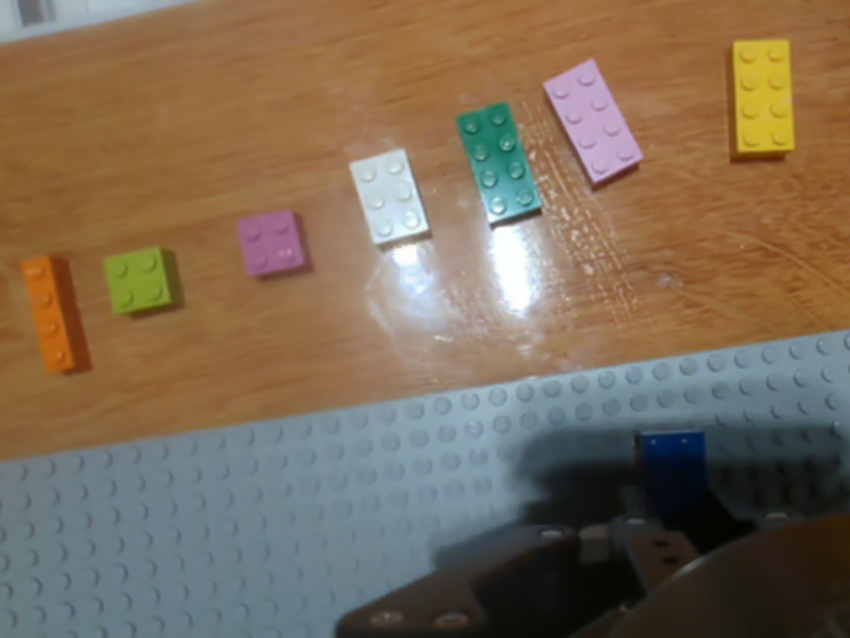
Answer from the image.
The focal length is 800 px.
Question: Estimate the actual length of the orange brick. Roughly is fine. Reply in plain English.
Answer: It's 32 mm long.

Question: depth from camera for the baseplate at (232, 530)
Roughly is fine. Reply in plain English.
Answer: About 225 mm.

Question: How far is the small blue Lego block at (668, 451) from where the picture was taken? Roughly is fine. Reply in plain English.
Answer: Around 196 mm.

